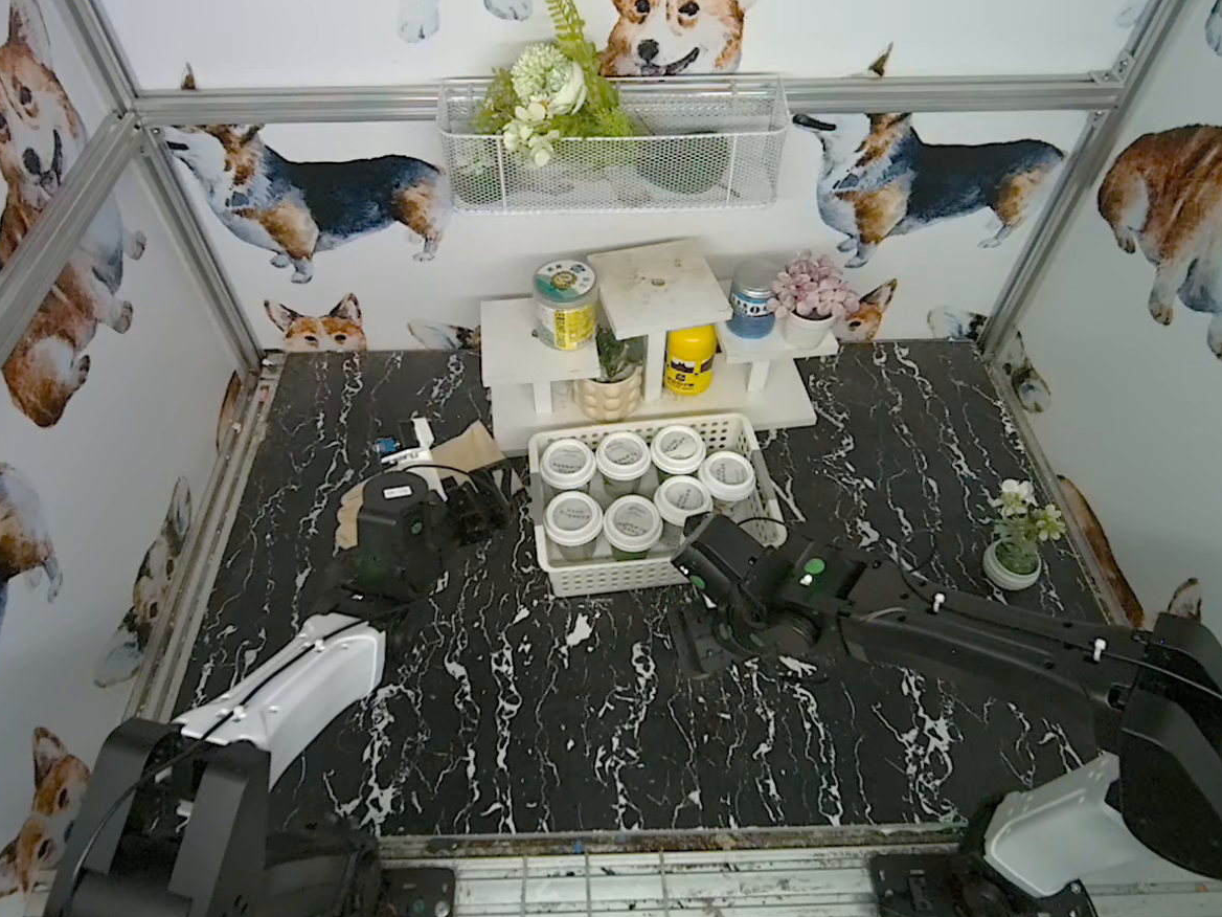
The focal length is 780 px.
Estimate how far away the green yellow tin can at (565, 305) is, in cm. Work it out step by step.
True size ~ 11.6 cm
Edge pixels: (565, 259), (565, 351)
Size in the image = 351 - 259 = 92 px
Distance = focal length * true size / size in the image = 780 * 11.6 / 92 = 98.3 cm
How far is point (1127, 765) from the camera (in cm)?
44.4
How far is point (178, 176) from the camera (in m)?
1.019
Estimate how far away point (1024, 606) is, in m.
0.960
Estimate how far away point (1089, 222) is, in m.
1.048
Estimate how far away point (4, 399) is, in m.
0.739
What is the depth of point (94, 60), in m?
0.877
